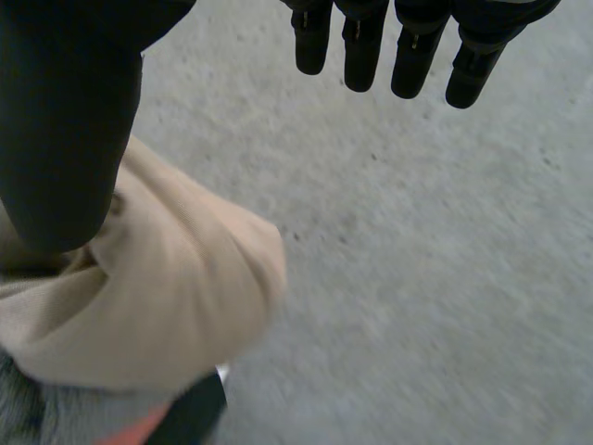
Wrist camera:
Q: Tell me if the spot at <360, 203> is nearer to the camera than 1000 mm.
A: yes
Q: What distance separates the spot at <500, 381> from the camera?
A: roughly 576 mm
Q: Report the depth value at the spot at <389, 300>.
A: roughly 580 mm
